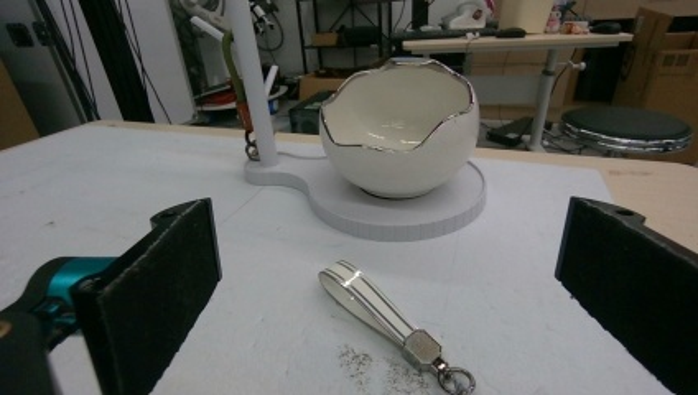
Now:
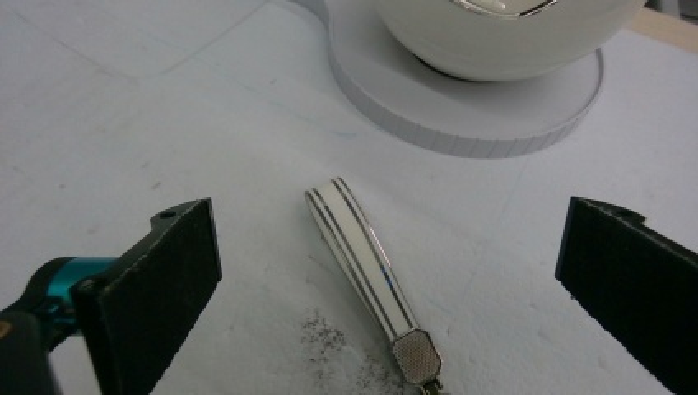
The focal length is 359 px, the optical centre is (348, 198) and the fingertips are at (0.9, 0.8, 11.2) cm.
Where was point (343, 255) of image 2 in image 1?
[355, 299]
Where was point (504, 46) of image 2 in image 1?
[415, 167]
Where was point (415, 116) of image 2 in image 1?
[378, 221]
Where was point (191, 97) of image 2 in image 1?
[224, 247]
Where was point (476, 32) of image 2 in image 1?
[397, 163]
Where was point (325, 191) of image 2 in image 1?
[334, 268]
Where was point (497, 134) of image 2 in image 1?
[433, 219]
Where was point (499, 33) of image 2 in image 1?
[409, 161]
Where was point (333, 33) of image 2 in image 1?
[312, 192]
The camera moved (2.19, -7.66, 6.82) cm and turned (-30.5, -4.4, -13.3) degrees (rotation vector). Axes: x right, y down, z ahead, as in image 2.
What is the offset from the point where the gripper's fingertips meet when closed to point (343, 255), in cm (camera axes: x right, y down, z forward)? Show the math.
Same point in image 1: (355, 299)
Lens distortion: small
With the camera's turn undone = (355, 299) rotated by (30.5, 4.4, 13.3) degrees = (382, 107)
Parallax in y = 107 - 255 = -148 px
Pixels from centre = 107 - 198 = -91 px
Depth = (focal length * move down - pixels from centre * move ahead) / parallax = (359 * (-7.66) - (-91) * 6.82) / (-148) = (-2749.94 - (-620.62)) / (-148) = -2129.32 / (-148) = 14.4 cm
Right of the camera = (x - centre x) * depth / focal length = (343 - 348) * 14.4 / 359 = -0.2 cm
Down from the camera = (y - centre y) * depth / focal length = (255 - 198) * 14.4 / 359 = 2.3 cm
Offset = (right, down, depth) - fingertips = (-0.2, 2.3, 14.4) - (0.9, 0.8, 11.2) = (-1.1, 1.5, 3.2) cm
Between the fingers? no
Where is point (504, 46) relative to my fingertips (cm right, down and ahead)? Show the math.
Same point in image 1: (415, 167)
Lens distortion: small
With the camera's turn undone = (415, 167) rotated by (30.5, 4.4, 13.3) degrees = (494, -32)
Parallax in y = -32 - 46 = -78 px
Pixels from centre = -32 - 198 = -230 px
Depth = (focal length * move down - pixels from centre * move ahead) / parallax = (359 * (-7.66) - (-230) * 6.82) / (-78) = (-2749.94 - (-1568.6)) / (-78) = -1181.34 / (-78) = 15.1 cm
Right of the camera = (x - centre x) * depth / focal length = (504 - 348) * 15.1 / 359 = 6.6 cm
Down from the camera = (y - centre y) * depth / focal length = (46 - 198) * 15.1 / 359 = -6.4 cm
Offset = (right, down, depth) - fingertips = (6.6, -6.4, 15.1) - (0.9, 0.8, 11.2) = (5.7, -7.2, 3.9) cm
Between the fingers? no
